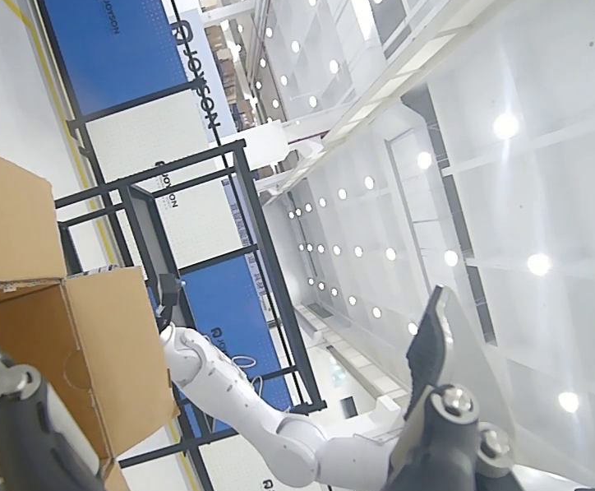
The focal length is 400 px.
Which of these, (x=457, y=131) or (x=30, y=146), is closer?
(x=30, y=146)

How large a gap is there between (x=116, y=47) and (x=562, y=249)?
5.125 metres

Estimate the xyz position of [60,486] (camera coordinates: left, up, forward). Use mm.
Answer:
(45, -46, 65)

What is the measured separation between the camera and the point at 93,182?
9.760 ft

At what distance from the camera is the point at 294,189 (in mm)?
7290

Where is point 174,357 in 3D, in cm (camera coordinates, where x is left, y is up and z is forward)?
(24.4, -22.3, 75.0)

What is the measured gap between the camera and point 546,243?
5.027 meters

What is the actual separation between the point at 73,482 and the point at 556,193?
18.658 feet

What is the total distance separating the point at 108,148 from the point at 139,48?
820 mm

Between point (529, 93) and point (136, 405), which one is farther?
point (529, 93)

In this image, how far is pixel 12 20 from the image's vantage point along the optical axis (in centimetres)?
241.0

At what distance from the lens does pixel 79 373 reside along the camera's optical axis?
433mm

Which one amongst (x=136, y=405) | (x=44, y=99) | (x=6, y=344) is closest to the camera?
(x=6, y=344)

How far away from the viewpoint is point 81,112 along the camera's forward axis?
2.956 metres

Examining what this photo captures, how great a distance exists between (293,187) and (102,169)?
14.919ft

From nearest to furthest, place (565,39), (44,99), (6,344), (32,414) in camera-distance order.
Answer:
(32,414), (6,344), (44,99), (565,39)

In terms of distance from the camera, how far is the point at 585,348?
15.613ft

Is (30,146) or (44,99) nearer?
(30,146)

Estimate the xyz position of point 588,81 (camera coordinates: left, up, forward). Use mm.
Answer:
(-3019, 1695, 4456)

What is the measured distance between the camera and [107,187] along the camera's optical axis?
1.016m

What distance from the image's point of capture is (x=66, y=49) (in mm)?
2900

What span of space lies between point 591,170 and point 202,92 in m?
4.137

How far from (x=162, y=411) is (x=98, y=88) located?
3.180 meters
